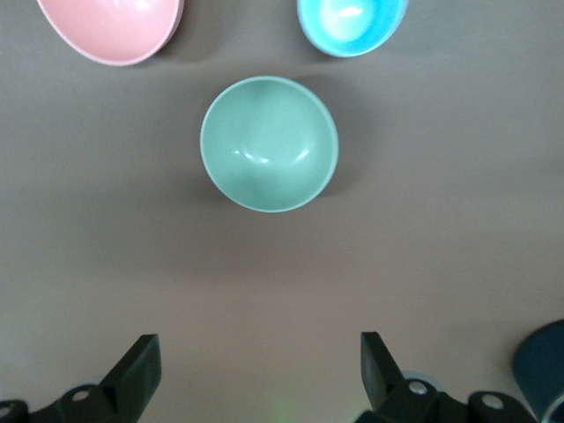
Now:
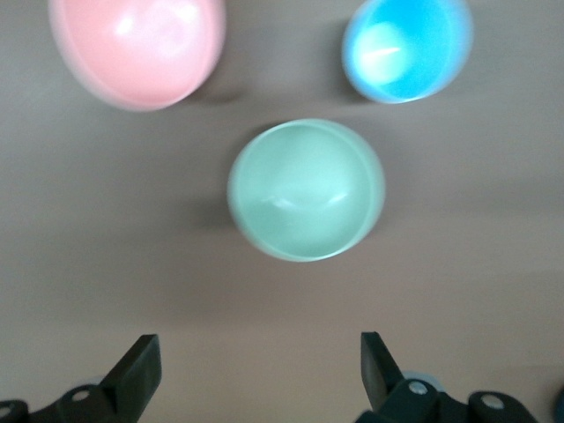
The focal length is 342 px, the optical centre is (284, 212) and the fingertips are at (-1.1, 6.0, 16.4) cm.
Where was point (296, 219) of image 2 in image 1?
[265, 174]
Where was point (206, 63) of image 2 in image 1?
[172, 20]
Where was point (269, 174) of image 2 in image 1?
[237, 129]
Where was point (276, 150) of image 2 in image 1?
[241, 105]
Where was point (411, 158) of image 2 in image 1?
[375, 116]
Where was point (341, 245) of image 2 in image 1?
[307, 196]
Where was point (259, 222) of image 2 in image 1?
[231, 177]
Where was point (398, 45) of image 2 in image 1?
[359, 4]
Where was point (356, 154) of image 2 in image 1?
[315, 109]
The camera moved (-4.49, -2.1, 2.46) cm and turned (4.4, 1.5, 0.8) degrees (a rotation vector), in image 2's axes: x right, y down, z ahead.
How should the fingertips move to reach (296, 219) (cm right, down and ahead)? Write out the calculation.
In image 1: (265, 174)
Lens distortion: small
Without the rotation = (265, 174) rotated by (-4.4, -1.5, -0.8) degrees = (256, 201)
Parallax in x = 256 - 296 = -40 px
Pixels from centre = 256 - 284 = -28 px
Depth = (focal length × move right - pixels from centre × move ahead) / parallax = (342 × (-4.49) - (-28) × 2.46) / (-40) = (-1535.58 - (-68.88)) / (-40) = -1466.7 / (-40) = 36.7 cm
Right of the camera = (x - centre x) × depth / focal length = (296 - 284) × 36.7 / 342 = 1.3 cm
Down from the camera = (y - centre y) × depth / focal length = (219 - 212) × 36.7 / 342 = 0.8 cm
From the fingertips = (right, down, depth) - fingertips = (1.3, 0.8, 36.7) - (-1.1, 6.0, 16.4) = (2.4, -5.2, 20.3) cm
Would closing now pinch that exact spot? no
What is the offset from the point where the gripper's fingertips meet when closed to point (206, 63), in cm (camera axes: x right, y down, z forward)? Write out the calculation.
In image 1: (172, 20)
Lens distortion: small
Without the rotation = (172, 20) rotated by (-4.4, -1.5, -0.8) degrees = (164, 53)
Parallax in x = 164 - 206 = -42 px
Pixels from centre = 164 - 284 = -120 px
Depth = (focal length × move right - pixels from centre × move ahead) / parallax = (342 × (-4.49) - (-120) × 2.46) / (-42) = (-1535.58 - (-295.2)) / (-42) = -1240.38 / (-42) = 29.5 cm
Right of the camera ≈ -6.7 cm
Down from the camera ≈ -13.0 cm
From the fingertips = (right, down, depth) - fingertips = (-6.7, -13.0, 29.5) - (-1.1, 6.0, 16.4) = (-5.6, -19.0, 13.1) cm
Would closing now pinch that exact spot? no
